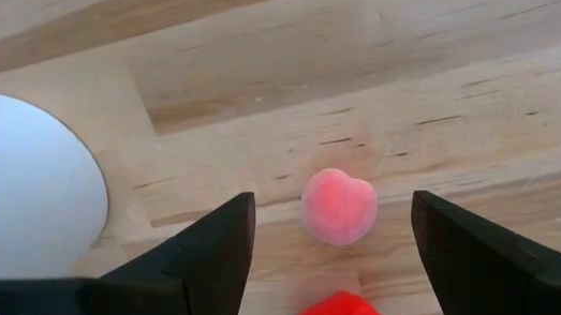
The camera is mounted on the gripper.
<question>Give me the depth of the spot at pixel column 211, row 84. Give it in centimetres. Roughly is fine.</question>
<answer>The camera is 15 centimetres from the spot at pixel column 211, row 84.</answer>
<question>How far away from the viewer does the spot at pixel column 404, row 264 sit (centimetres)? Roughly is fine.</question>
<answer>18 centimetres.</answer>
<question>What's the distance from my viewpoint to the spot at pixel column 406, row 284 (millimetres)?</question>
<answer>It's about 189 millimetres away.</answer>
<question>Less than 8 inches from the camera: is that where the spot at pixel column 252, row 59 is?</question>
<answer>yes</answer>
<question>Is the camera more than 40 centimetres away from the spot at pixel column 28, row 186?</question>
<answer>no</answer>
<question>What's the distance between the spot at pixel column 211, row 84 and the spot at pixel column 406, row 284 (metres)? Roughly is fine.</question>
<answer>It comes to 0.15 metres.</answer>
